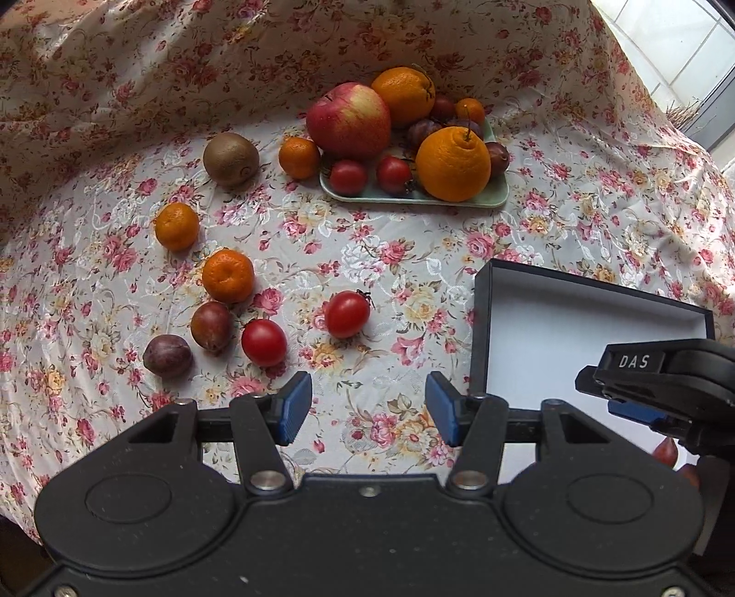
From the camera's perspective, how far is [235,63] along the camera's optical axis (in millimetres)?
278

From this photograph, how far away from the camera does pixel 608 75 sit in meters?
0.310

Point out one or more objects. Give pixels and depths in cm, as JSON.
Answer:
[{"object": "apple", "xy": [348, 120], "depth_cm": 25.9}, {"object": "mandarin", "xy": [297, 157], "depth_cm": 28.7}, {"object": "tomato", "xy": [346, 313], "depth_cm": 24.8}, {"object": "kiwi", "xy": [230, 157], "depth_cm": 27.5}, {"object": "pale green plate", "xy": [499, 195], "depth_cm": 32.0}]

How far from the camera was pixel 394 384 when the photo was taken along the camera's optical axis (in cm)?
26.1

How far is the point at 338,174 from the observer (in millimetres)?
289

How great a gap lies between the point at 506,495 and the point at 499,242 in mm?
286

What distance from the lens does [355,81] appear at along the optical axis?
12.88 inches

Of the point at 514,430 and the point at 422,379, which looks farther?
the point at 422,379

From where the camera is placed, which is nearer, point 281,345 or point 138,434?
point 138,434

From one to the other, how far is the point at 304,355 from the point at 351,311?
0.054 meters

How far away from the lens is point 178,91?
0.288 metres

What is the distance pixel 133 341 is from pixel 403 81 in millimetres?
351

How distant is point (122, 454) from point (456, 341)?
25.2cm

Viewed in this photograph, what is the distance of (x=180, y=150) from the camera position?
12.60 inches

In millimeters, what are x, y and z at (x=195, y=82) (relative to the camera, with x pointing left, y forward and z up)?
(189, 280, 234)

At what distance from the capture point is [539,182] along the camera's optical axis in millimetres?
337

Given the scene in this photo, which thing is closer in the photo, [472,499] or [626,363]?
[472,499]

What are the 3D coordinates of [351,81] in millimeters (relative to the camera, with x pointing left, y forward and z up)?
(22, 327, 243)
